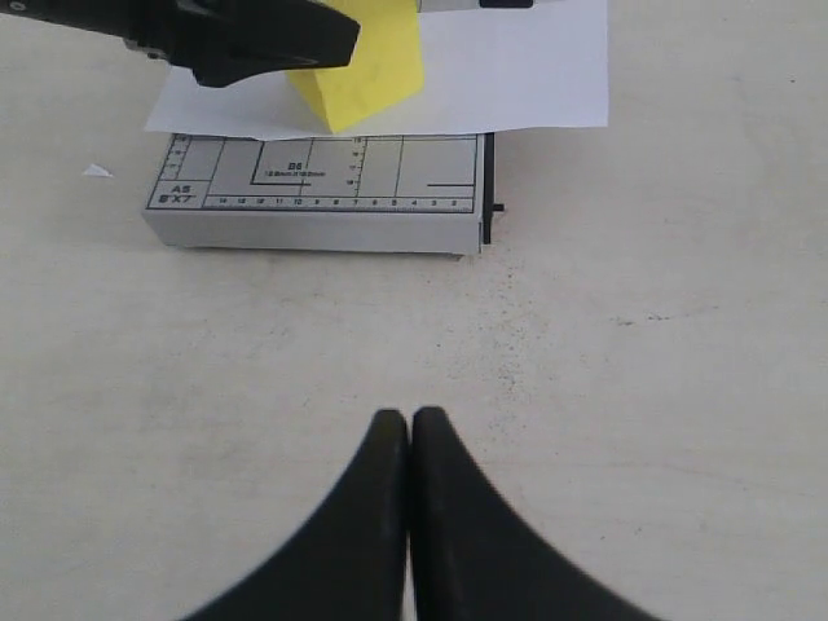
In reality, the small grey gridded trimmer board is 6 cm wide.
Taking depth into account, the yellow cube at x=383, y=74 and the small grey gridded trimmer board at x=383, y=193 are 7 cm apart.
Taking its longest dimension, the small grey gridded trimmer board measures about 18 cm.
